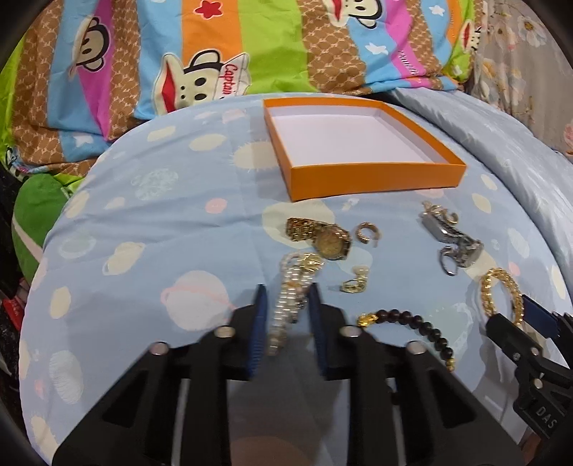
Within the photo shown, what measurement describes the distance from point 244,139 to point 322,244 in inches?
7.16

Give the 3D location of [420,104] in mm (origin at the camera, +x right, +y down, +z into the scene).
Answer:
(292, -280, 355)

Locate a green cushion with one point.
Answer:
[36, 214]

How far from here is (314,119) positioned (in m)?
0.30

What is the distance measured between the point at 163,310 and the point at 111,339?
4.9cm

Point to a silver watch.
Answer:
(455, 240)

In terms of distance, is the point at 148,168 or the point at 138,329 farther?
the point at 148,168

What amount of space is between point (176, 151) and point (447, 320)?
1.069ft

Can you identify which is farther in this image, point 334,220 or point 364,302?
point 334,220

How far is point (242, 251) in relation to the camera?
150mm

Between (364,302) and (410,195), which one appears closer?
(364,302)

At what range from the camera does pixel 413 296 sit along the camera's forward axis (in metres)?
0.12

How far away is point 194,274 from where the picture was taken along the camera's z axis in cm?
13.7

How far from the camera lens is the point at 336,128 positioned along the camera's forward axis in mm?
281

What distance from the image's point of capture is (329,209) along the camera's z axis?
173 mm

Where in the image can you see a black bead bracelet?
(411, 322)

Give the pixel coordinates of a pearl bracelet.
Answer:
(290,297)

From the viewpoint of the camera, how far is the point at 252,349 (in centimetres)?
7.3

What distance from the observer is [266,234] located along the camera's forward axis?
159mm

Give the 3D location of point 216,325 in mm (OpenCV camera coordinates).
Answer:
(-40, 54, 115)

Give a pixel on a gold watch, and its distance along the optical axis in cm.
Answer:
(318, 236), 14.8 cm

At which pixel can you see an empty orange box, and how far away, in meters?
(362, 176), 0.172 meters

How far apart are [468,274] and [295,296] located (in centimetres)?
14.2
